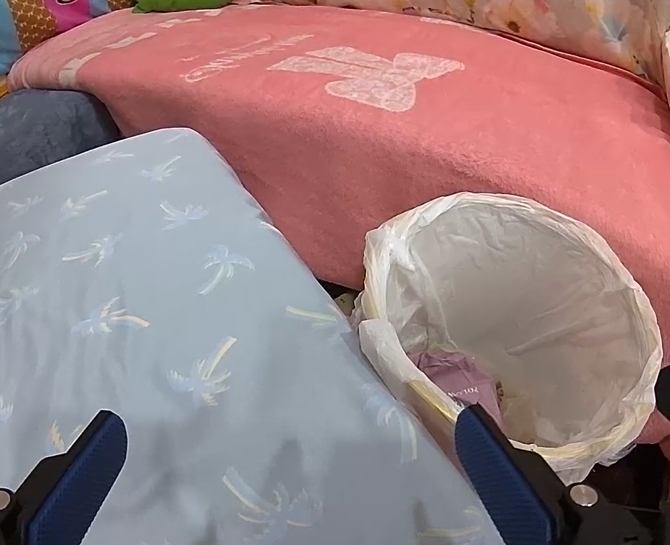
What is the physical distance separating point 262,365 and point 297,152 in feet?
0.98

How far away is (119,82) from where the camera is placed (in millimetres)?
574

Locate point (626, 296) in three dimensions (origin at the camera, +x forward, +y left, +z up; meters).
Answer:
(0.291, -0.253, -0.016)

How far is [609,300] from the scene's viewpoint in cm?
31.2

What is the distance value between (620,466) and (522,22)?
2.958 ft

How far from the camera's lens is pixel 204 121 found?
0.51m

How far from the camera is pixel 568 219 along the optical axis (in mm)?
337

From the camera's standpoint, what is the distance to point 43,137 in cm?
58.7

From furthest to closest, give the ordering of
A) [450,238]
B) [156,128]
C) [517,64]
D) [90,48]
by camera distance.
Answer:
[90,48] → [517,64] → [156,128] → [450,238]

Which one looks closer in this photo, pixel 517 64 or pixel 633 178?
pixel 633 178

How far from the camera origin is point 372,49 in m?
0.61

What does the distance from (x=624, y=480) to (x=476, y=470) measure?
0.51 metres

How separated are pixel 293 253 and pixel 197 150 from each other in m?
0.20

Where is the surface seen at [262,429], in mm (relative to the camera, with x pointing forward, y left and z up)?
(211, 38, -85)

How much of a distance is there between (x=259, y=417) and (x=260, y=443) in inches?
0.63

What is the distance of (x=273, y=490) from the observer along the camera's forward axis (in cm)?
18.7

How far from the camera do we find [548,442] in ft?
1.15

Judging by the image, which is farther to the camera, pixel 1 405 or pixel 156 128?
pixel 156 128

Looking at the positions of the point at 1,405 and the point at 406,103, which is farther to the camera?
the point at 406,103

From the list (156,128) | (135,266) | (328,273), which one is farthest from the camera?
(156,128)

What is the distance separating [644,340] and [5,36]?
1293 millimetres

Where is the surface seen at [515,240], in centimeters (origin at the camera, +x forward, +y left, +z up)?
(37.6, -17.7, 3.3)

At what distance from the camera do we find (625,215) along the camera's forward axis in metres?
0.33
